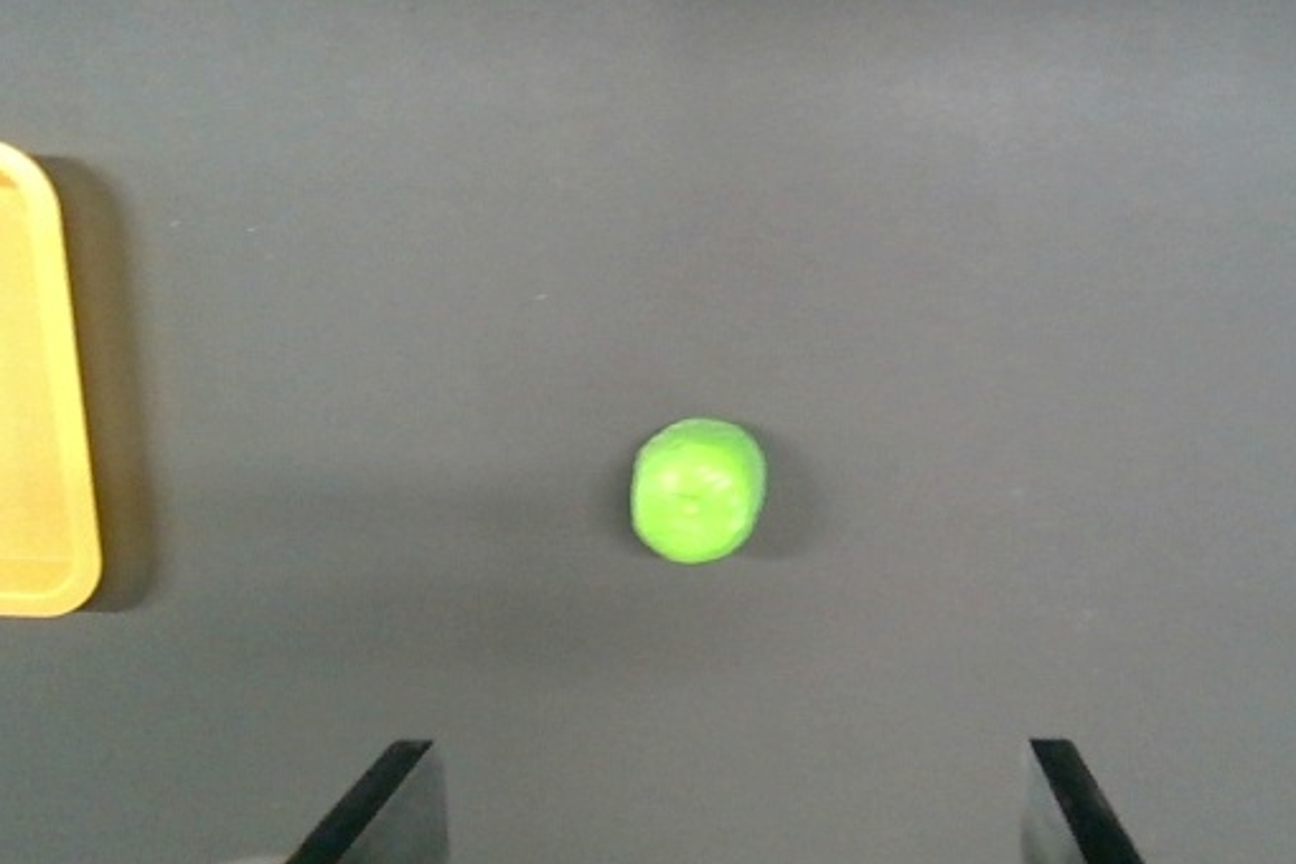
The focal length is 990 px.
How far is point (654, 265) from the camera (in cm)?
54.5
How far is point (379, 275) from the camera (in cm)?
54.7
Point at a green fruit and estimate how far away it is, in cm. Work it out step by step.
Pixel: (702, 468)
Edge pixels: (697, 420), (697, 562)
Span in pixels = 562 − 420 = 142 px
Actual span ≈ 7.7 cm
Depth = focal length × actual span / span in pixels = 990 × 7.7 / 142 = 53.7 cm
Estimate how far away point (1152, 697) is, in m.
0.60
